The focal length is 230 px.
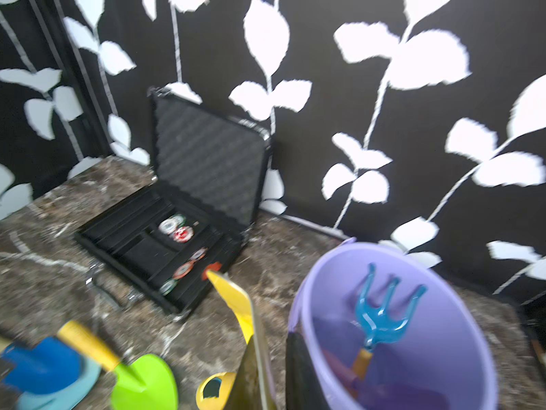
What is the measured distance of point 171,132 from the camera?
0.519 meters

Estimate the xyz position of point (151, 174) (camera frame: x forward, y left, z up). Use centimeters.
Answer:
(66.0, 34.9, 8.1)

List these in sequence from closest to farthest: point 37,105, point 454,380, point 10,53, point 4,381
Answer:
point 454,380 → point 4,381 → point 10,53 → point 37,105

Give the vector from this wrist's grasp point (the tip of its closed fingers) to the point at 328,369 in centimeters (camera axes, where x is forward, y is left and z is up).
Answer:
(12.4, -5.3, -9.6)

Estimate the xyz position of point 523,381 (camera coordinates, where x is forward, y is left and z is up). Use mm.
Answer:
(399, -447, -292)

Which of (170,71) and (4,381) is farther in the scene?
(170,71)

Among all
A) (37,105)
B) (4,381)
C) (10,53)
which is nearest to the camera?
(4,381)

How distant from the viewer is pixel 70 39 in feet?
1.811

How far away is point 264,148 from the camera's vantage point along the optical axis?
0.420 metres

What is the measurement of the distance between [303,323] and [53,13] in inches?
30.56

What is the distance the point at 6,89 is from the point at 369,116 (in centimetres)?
74.9

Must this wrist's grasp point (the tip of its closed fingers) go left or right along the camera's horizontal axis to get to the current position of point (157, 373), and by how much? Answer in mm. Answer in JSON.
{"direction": "left", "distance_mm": 176}

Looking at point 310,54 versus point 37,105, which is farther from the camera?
point 37,105

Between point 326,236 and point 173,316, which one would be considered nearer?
point 173,316

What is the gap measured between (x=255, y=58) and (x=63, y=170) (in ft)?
1.995

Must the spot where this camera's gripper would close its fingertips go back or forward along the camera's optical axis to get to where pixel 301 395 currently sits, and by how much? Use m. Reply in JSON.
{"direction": "back", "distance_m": 0.032}

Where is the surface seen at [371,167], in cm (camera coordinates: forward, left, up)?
(47.9, -20.5, 7.2)

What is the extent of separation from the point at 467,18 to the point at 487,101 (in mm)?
117

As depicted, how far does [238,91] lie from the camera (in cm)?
48.5

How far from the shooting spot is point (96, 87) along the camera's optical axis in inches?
24.04

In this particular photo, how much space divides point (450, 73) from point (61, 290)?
2.406 ft

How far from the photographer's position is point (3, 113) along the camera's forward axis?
49.6 centimetres

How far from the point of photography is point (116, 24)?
1.618 feet

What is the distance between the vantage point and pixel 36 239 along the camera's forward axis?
1.556 ft

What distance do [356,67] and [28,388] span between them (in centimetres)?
66.0

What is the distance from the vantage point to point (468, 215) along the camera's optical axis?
1.517ft

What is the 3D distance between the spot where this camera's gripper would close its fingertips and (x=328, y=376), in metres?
0.165
